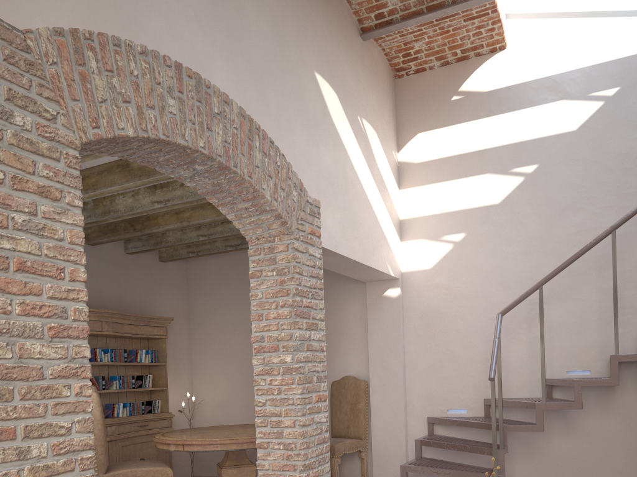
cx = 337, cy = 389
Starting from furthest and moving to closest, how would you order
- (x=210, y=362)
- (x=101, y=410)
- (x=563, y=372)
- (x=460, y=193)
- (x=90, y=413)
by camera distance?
(x=210, y=362), (x=460, y=193), (x=563, y=372), (x=101, y=410), (x=90, y=413)

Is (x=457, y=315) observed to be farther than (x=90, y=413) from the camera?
Yes

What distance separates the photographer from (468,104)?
5680 mm

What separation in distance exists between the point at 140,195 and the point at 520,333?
3.72 metres

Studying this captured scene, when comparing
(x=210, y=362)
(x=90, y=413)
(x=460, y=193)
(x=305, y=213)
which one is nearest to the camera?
(x=90, y=413)

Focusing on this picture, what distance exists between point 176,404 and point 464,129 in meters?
4.55

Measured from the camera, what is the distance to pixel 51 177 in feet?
7.29

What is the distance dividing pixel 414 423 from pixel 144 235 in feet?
11.1

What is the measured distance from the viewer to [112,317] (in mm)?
5727

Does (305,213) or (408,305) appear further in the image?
(408,305)

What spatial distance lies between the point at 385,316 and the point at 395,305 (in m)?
0.16

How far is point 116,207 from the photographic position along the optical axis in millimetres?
4932

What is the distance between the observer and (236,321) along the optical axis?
700 cm

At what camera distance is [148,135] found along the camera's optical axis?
8.88ft

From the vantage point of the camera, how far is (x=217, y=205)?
12.4 feet

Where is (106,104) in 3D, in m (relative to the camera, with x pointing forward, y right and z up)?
(2.49, -1.02, 1.26)

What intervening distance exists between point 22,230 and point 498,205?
15.1 ft

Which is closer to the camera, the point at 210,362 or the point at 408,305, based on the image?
the point at 408,305

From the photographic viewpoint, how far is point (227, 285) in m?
7.04

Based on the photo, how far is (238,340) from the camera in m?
7.00

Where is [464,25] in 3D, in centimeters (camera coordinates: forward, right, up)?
(527, 119, 341)

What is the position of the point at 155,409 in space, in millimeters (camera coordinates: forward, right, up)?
(6436, -2075, -236)

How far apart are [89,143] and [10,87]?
0.46m
